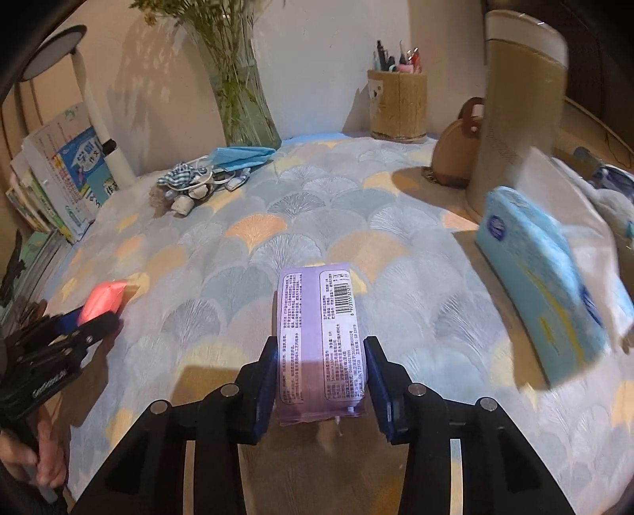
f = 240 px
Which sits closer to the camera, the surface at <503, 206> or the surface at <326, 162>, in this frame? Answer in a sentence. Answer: The surface at <503, 206> is closest.
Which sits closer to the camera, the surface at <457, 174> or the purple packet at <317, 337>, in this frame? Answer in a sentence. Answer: The purple packet at <317, 337> is closest.
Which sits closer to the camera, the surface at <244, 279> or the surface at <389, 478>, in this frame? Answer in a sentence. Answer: The surface at <389, 478> is closest.
